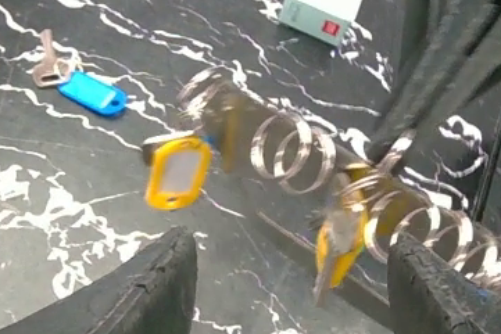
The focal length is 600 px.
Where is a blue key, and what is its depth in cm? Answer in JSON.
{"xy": [82, 88], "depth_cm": 39.9}
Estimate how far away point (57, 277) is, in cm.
33.1
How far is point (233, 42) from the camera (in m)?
0.468
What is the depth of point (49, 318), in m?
0.089
